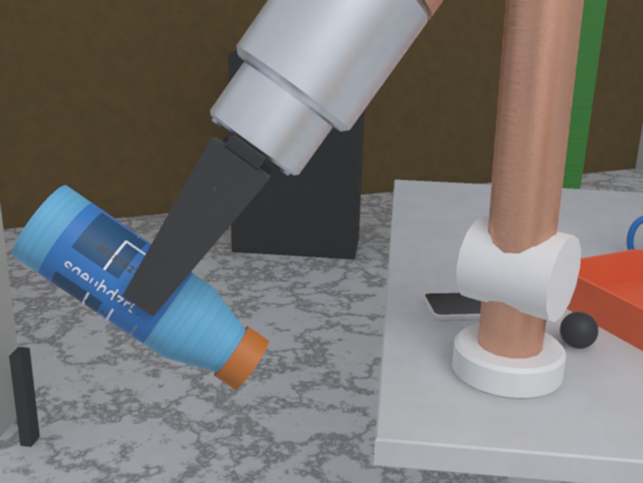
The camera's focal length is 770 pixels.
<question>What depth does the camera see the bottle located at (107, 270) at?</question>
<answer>~359 mm</answer>
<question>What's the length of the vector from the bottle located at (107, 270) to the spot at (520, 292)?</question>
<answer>~490 mm</answer>
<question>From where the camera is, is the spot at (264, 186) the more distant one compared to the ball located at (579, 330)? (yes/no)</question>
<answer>yes</answer>
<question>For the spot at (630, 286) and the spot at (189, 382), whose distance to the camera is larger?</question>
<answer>the spot at (189, 382)</answer>
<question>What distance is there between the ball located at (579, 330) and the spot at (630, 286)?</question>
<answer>~245 mm</answer>
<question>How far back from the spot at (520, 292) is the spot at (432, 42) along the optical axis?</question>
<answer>~3643 mm</answer>
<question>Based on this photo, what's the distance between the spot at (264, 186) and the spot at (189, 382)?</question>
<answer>~1228 mm</answer>
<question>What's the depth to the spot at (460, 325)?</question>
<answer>~940 mm</answer>
